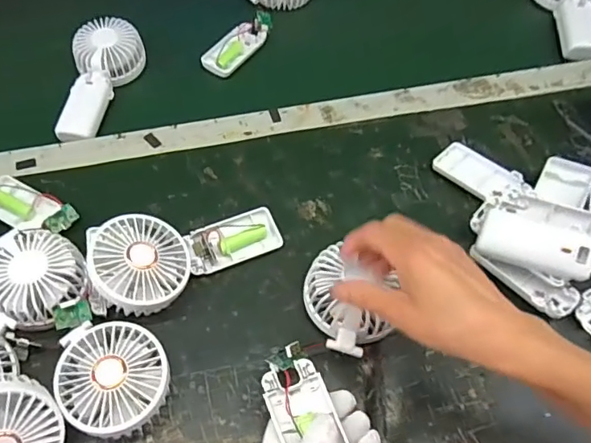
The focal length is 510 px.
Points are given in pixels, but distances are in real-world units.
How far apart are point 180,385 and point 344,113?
0.369m

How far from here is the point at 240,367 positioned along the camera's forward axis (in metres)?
0.432

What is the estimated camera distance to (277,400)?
1.215 ft

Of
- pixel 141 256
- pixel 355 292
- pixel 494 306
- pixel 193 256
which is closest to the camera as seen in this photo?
pixel 494 306

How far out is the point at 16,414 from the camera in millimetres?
334

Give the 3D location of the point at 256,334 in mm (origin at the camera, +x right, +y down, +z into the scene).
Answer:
(-37, 102, 451)

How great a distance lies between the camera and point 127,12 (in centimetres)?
79.3

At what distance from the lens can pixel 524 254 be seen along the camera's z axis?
483 mm

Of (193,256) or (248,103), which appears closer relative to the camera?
(193,256)

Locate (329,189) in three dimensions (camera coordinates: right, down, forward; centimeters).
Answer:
(3.3, -3.3, 55.5)

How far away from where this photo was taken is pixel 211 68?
665 mm

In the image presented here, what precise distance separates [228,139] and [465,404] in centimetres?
36.4

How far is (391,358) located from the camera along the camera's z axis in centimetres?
44.4

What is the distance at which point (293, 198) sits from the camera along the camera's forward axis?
0.543 meters

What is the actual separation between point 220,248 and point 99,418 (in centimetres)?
18.7

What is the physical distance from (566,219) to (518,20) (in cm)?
43.8

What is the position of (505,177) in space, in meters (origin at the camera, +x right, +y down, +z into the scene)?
(0.216, -0.045, 0.568)

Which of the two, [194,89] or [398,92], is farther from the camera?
[194,89]

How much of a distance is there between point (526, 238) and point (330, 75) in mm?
450

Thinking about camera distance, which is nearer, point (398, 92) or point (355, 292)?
point (355, 292)

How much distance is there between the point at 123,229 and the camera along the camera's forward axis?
436mm

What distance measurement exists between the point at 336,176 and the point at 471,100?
20.9 centimetres

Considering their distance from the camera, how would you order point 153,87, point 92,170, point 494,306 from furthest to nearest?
point 153,87
point 92,170
point 494,306
